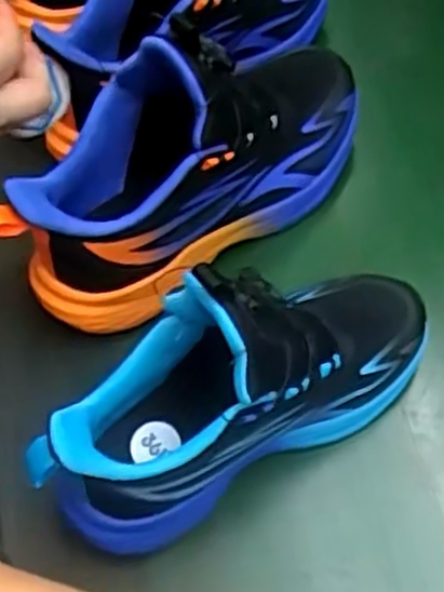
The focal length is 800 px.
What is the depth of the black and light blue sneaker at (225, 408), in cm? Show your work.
Opposite edges: (38, 487), (392, 277)
Actual size across the line of sight: about 21.4 cm
Size in the image = sqrt((392 - 38)^2 + (487 - 277)^2) = 412 px
Distance from the camera = focal length * actual size / size in the image = 800 * 21.4 / 412 = 41.6 cm
